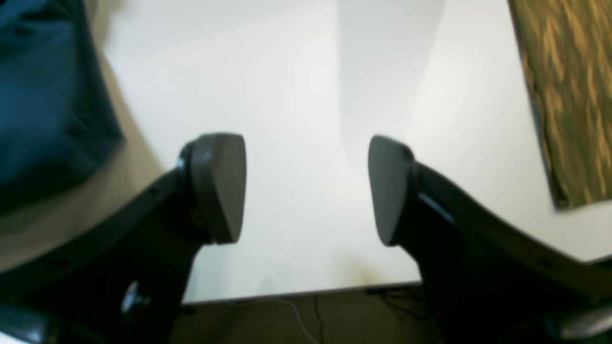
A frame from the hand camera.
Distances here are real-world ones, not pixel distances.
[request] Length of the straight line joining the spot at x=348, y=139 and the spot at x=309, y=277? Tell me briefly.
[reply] Somewhere around 0.124 m.
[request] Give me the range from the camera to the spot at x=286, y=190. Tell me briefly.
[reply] I'd estimate 0.219 m.
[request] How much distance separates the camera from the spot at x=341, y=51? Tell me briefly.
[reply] Its depth is about 0.254 m.
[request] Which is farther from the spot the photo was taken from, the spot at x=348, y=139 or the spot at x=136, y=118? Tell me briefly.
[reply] It's the spot at x=348, y=139.
